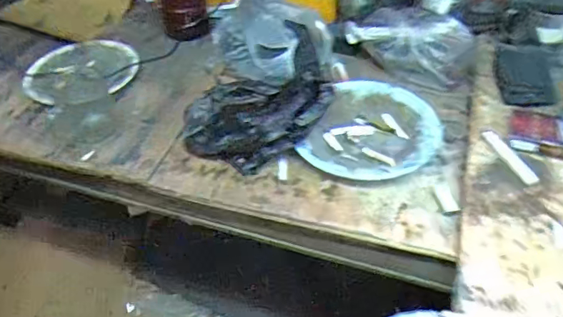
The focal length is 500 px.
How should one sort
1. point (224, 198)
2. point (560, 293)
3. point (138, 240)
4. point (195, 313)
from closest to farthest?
1. point (560, 293)
2. point (224, 198)
3. point (195, 313)
4. point (138, 240)

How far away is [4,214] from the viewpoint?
5.083 ft

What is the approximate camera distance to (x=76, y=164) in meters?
0.68

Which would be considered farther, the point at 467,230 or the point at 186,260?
the point at 186,260

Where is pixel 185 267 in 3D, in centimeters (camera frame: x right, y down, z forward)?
(-26.5, 30.1, 137.7)

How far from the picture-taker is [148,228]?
1.45 metres

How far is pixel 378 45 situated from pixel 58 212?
121.9cm

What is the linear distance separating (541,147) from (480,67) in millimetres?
178

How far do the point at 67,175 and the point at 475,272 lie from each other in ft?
1.77

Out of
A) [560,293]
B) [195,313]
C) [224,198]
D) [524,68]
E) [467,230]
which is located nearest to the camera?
[560,293]

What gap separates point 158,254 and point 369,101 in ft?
3.04

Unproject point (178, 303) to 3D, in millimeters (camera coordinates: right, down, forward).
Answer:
(-274, 387, 1334)

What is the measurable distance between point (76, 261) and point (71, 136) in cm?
91.6

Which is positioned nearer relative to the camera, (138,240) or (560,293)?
(560,293)

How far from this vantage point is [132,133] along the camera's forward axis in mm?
705

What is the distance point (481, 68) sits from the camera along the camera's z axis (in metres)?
0.74

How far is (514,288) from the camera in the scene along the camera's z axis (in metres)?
0.50

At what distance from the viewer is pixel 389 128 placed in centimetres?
68.5

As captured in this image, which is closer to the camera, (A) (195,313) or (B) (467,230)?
(B) (467,230)

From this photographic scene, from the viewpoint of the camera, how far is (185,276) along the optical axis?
136.7 centimetres

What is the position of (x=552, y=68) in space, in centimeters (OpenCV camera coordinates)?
(38.9, -13.0, 71.6)

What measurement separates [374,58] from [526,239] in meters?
0.35

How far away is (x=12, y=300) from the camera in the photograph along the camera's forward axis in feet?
4.52
